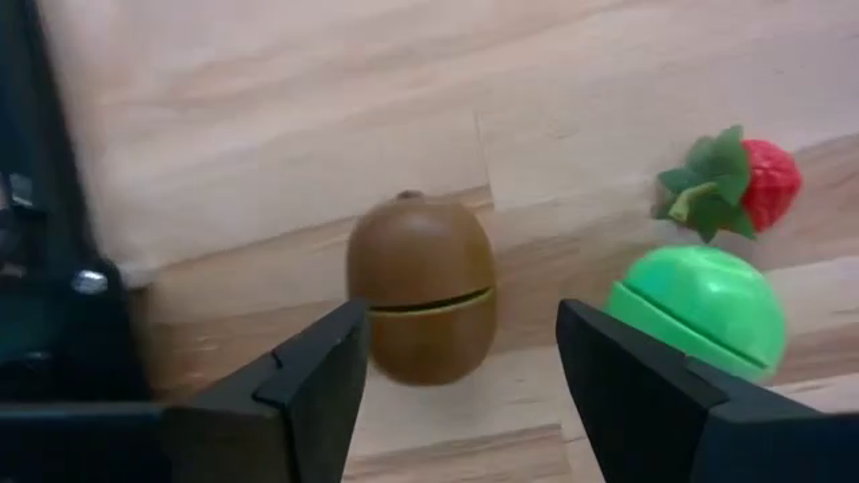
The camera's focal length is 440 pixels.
If the green fruit at pixel (x=698, y=307) is struck on the side facing toward the kiwi at pixel (x=422, y=287), which way does it get knocked from the camera's view, right or left? Right
A person stands across from the camera looking straight at it. To that person, is the green fruit at pixel (x=698, y=307) on the right or left side of the kiwi at pixel (x=422, y=287)? Left
